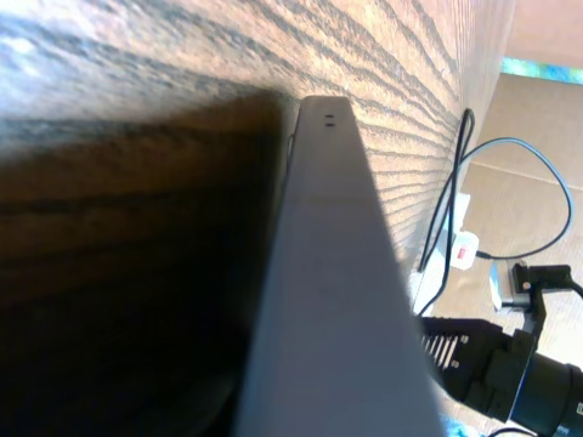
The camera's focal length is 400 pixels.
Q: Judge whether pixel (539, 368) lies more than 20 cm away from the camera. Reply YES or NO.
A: YES
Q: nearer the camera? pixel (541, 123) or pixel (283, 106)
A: pixel (283, 106)
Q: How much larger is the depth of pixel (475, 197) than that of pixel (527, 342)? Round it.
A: about 66 cm
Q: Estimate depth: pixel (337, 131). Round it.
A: about 7 cm
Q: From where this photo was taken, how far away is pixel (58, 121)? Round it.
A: about 4 cm
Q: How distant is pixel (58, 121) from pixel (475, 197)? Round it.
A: about 102 cm
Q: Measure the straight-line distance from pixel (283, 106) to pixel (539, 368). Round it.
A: about 32 cm
